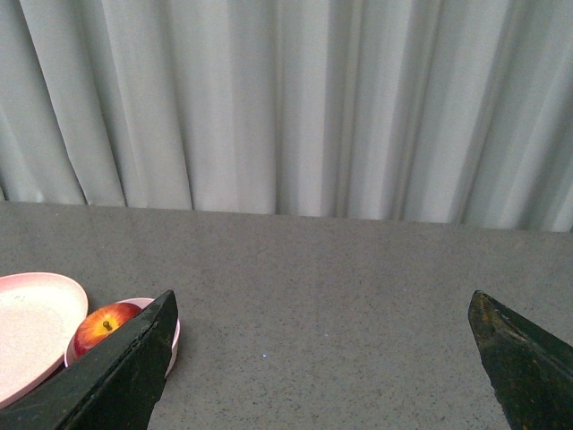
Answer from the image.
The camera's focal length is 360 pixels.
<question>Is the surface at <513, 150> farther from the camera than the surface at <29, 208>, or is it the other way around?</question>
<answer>The surface at <29, 208>.</answer>
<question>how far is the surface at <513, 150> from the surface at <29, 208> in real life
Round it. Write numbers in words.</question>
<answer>Ninety-eight centimetres.</answer>
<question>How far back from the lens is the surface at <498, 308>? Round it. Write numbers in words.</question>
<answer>Nine centimetres.</answer>
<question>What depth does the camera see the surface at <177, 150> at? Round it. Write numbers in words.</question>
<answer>Sixty-eight centimetres.</answer>
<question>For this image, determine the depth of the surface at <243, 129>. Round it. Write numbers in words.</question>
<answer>Sixty-five centimetres.</answer>
